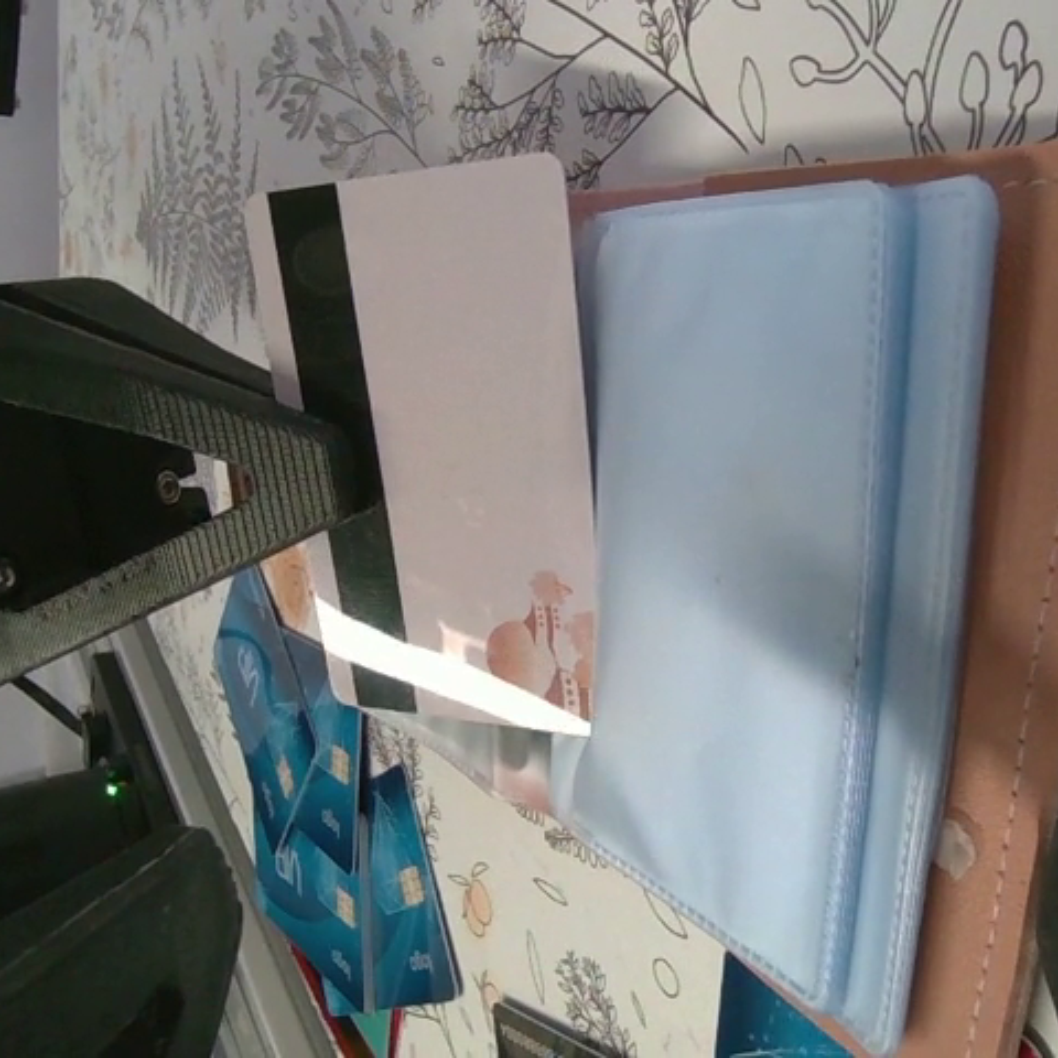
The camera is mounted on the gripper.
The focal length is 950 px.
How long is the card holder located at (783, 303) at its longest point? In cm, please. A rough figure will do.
9 cm.
